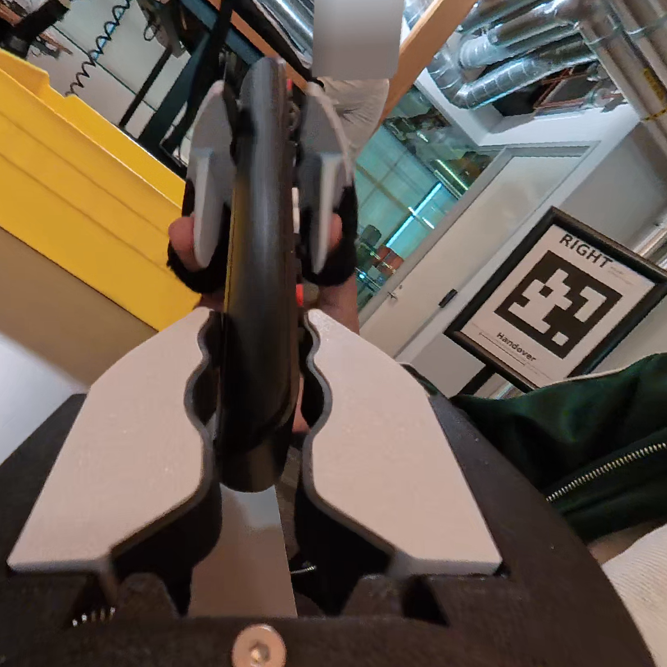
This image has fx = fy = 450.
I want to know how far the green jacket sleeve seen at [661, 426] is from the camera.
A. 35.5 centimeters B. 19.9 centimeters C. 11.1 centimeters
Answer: A. 35.5 centimeters
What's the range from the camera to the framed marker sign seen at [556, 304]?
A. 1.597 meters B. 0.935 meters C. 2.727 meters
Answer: B. 0.935 meters
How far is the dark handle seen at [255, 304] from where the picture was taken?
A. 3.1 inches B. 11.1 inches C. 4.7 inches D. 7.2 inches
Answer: C. 4.7 inches
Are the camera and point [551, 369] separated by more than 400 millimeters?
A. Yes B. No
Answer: A. Yes
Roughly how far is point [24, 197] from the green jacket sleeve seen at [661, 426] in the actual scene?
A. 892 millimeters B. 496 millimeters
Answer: B. 496 millimeters
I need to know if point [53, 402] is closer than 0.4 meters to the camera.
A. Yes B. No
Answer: A. Yes
